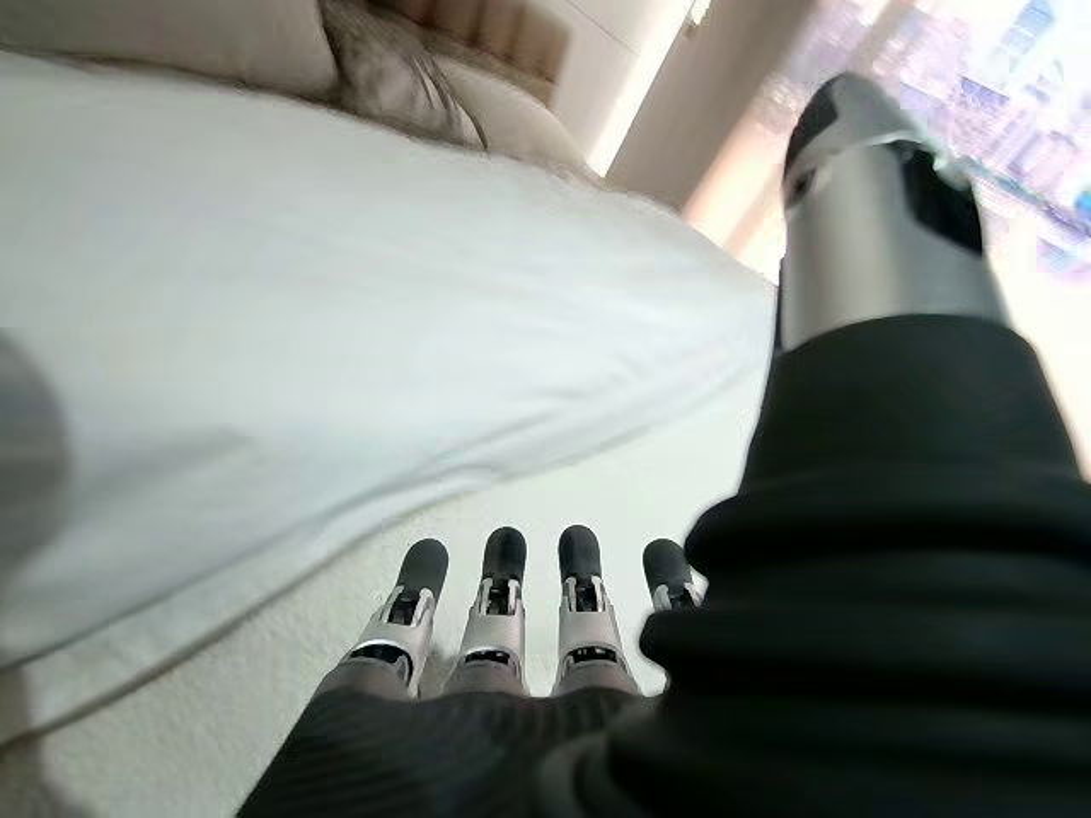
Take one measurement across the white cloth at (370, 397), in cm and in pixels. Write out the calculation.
Real size ≈ 50.7 cm
Edge pixels: (58, 397), (704, 397)
Apparent size = 704 - 58 = 646 px
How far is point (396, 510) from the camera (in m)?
0.288
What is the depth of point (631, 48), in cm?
230.5
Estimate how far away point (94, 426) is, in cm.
26.4
